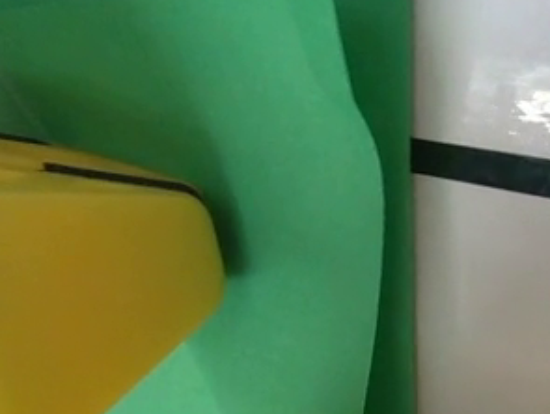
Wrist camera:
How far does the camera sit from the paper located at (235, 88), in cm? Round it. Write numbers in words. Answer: Ten centimetres
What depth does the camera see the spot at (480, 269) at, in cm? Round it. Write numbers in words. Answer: Eight centimetres
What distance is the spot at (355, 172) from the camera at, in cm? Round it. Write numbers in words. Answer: Nine centimetres
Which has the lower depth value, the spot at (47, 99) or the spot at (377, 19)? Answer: The spot at (377, 19)
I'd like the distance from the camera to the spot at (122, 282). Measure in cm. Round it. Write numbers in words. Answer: Eight centimetres
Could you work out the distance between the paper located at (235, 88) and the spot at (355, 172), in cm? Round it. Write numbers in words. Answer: Two centimetres
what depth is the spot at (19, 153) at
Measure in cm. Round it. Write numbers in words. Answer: Eleven centimetres
